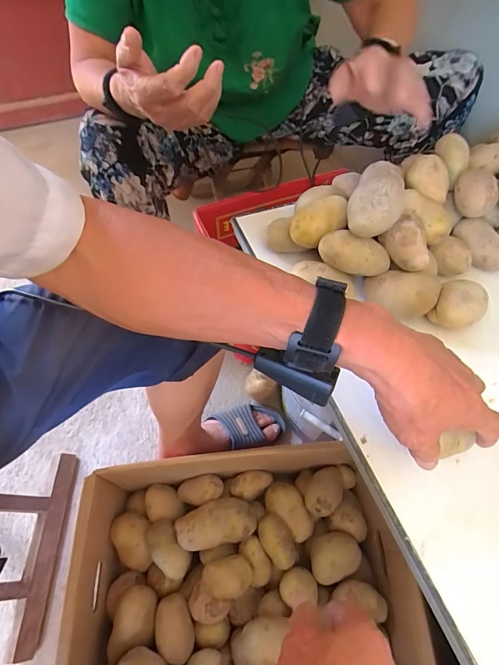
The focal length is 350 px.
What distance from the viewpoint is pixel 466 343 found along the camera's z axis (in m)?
0.41

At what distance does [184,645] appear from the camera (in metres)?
0.45

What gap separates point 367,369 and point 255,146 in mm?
700

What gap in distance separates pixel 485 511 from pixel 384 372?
8.21 inches

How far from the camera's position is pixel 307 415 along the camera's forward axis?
0.58 m

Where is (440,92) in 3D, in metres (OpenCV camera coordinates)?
(0.350, -0.439, 0.644)

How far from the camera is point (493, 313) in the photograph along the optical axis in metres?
0.43

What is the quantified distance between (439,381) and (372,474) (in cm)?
13.6

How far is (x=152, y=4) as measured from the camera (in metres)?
0.54

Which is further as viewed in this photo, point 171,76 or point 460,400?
point 171,76

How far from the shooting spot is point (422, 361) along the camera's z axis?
23.7cm

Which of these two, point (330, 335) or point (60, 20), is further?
point (60, 20)

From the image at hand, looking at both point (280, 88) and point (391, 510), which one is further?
point (280, 88)

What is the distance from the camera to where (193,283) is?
23.7cm

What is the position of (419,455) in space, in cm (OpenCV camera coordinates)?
(13.8, 10.0, 28.6)

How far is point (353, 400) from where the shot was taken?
0.38 metres

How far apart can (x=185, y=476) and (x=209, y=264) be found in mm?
422

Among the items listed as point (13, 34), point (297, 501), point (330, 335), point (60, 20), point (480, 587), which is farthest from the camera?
point (13, 34)

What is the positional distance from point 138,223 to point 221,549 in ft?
1.53

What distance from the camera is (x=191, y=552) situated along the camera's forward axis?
1.629 ft

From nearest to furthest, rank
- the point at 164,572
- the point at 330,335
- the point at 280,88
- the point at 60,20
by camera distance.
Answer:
the point at 330,335, the point at 164,572, the point at 280,88, the point at 60,20

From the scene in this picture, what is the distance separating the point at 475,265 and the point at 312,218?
0.23 metres

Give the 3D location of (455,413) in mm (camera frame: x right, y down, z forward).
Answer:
(151, 59, 257)
